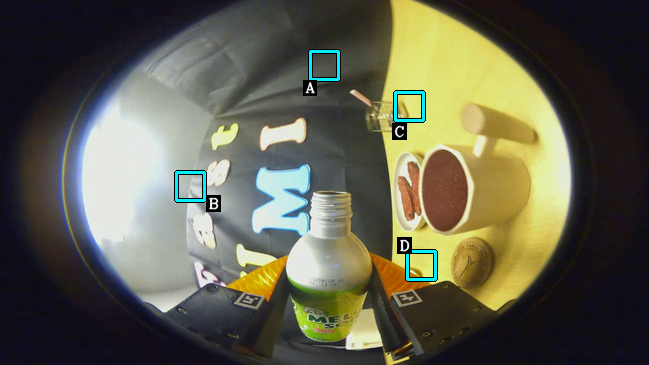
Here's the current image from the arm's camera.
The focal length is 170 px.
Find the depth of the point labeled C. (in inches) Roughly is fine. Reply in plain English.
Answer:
About 14 in from the camera.
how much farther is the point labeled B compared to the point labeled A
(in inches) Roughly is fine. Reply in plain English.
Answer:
by 13 in
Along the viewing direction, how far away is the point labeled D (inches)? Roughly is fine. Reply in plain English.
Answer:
That's 10 in.
